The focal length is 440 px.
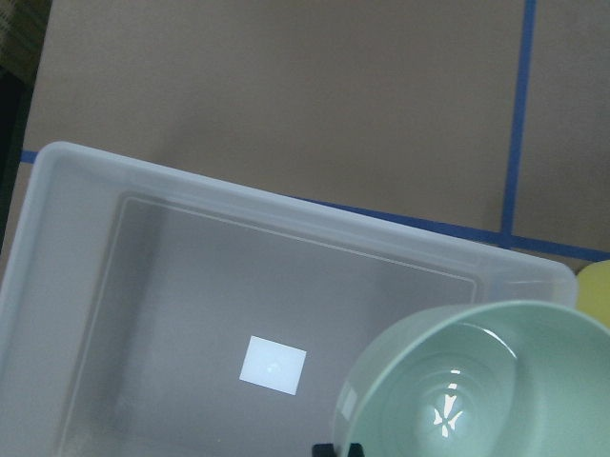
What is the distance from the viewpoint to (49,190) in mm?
260

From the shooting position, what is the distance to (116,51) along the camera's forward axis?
0.353m

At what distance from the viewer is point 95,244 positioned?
336 millimetres

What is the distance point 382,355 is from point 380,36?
282 mm

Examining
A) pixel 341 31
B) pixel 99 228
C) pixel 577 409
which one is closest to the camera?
pixel 577 409

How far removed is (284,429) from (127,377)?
126 mm

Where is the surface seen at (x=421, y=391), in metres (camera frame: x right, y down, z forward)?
(0.058, 0.081, 0.222)

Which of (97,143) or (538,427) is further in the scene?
(97,143)

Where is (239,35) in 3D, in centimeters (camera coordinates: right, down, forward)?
(-5.3, -15.8, 35.9)

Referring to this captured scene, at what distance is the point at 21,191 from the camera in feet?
1.131

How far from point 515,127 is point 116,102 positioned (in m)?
0.322

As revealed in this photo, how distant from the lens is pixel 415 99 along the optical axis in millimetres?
362

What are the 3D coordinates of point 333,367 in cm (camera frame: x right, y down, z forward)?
(2.1, 10.6, 34.2)

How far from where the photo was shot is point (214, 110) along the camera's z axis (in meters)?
0.354

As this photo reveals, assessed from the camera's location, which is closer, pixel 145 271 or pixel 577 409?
pixel 577 409

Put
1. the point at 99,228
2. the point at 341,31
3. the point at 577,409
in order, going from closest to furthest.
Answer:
the point at 577,409, the point at 99,228, the point at 341,31

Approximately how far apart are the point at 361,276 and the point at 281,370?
0.313 ft

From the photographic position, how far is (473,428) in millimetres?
221

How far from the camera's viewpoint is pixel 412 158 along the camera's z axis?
35.8cm

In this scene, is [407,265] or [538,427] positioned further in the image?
[407,265]

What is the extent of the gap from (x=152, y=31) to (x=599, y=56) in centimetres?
37.3

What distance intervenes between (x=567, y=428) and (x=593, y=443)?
0.011 m

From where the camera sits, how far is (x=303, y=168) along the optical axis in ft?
1.161
